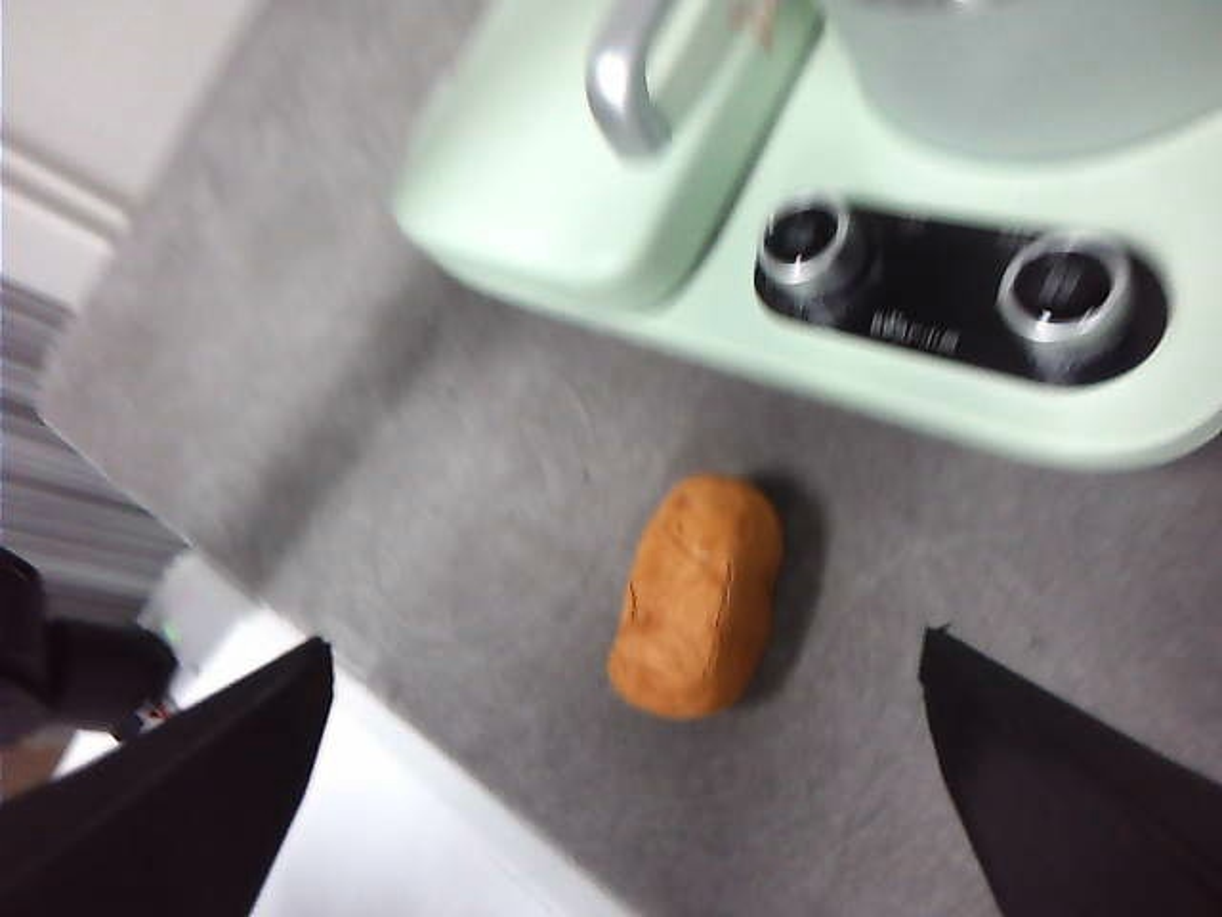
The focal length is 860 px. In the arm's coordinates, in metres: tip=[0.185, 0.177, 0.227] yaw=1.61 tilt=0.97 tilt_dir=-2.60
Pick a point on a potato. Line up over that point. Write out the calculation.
Potato: pixel (690, 644)
Spot straight below the gripper: (988, 777)
Offset right in the image ~ -0.080 m
Offset up in the image ~ 0.041 m
Image right, in the arm's axes = (cos(yaw), sin(yaw)) = (cos(1.61), sin(1.61)) = (-0.039, 0.999)
Image up, in the arm's axes = (-sin(yaw), cos(yaw)) = (-0.999, -0.039)
Move = offset right * image right + offset up * image up = -0.080 * (-0.039, 0.999) + 0.041 * (-0.999, -0.039) = (-0.038, -0.082) m
Target = tip + move = (0.185, 0.177) + (-0.038, -0.082) = (0.147, 0.095) m
Distance to move = sqrt((-0.038)**2 + (-0.082)**2) = 0.090 m
Lined up before moving (within 0.02 m)? 0.090 >= 0.02, so no
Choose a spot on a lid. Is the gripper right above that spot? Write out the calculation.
Lid: pixel (545, 201)
Spot straight below the gripper: (988, 777)
Offset right in the image ~ -0.116 m
Offset up in the image ~ 0.218 m
Image right, in the arm's axes = (cos(yaw), sin(yaw)) = (cos(1.61), sin(1.61)) = (-0.039, 0.999)
Image up, in the arm's axes = (-sin(yaw), cos(yaw)) = (-0.999, -0.039)
Move = offset right * image right + offset up * image up = -0.116 * (-0.039, 0.999) + 0.218 * (-0.999, -0.039) = (-0.213, -0.124) m
Target = tip + move = (0.185, 0.177) + (-0.213, -0.124) = (-0.028, 0.053) m
Distance to move = sqrt((-0.213)**2 + (-0.124)**2) = 0.246 m
Lined up (within 0.02 m)? 0.246 >= 0.02, so no
